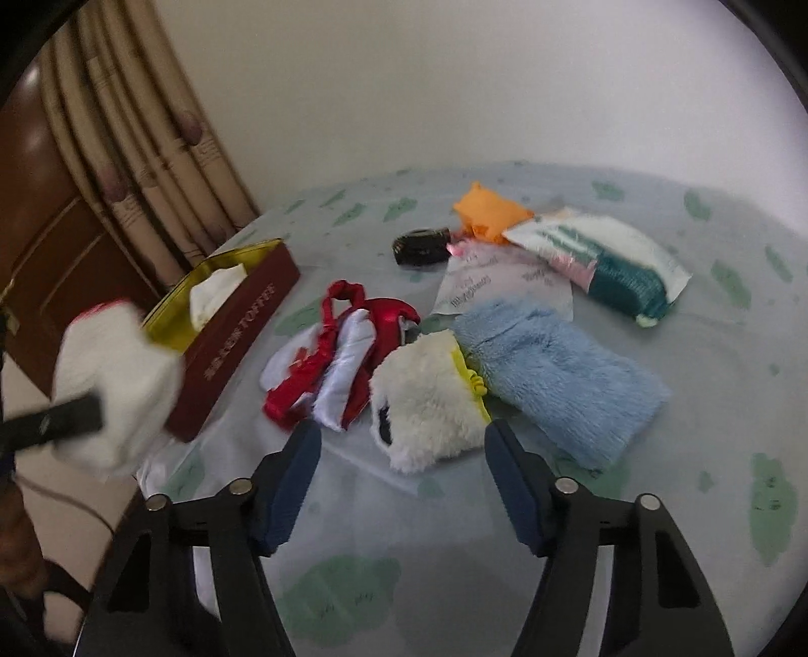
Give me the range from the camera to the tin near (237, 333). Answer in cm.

about 26.1 cm

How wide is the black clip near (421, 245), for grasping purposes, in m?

about 0.052 m

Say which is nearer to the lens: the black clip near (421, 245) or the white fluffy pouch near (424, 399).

the white fluffy pouch

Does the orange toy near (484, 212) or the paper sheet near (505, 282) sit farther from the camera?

the orange toy

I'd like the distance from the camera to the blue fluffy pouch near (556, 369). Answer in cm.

about 13.7 cm

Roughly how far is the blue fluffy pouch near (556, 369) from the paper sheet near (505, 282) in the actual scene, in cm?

about 9.8 cm

